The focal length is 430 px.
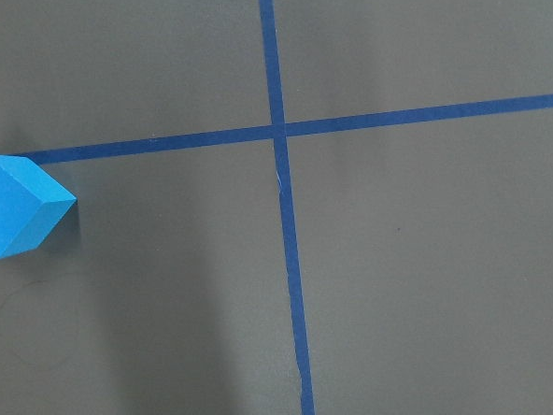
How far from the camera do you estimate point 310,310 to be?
0.337 m

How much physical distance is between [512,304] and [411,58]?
207 millimetres

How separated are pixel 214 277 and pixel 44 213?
12.7 cm

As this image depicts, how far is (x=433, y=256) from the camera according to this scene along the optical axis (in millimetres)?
337

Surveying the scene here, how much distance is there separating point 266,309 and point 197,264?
64 millimetres

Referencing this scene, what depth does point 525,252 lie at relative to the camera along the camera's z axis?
338mm

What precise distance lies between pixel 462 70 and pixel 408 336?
209 mm

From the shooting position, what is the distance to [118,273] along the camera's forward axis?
33.2cm

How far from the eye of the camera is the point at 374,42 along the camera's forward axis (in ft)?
1.062

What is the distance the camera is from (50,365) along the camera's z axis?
1.102 feet

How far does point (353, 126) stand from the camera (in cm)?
32.8

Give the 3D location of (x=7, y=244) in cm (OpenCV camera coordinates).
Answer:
(-17.3, 2.4, 27.5)

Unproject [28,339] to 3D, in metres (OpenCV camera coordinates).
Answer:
(-0.194, 0.103, 0.334)

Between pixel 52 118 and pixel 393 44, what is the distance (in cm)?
26.1

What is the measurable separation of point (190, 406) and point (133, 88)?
0.250 metres

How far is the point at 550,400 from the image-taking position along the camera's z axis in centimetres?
34.6

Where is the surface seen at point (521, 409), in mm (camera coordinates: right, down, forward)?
(198, 164, 346)

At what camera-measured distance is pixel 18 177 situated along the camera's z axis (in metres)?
0.279
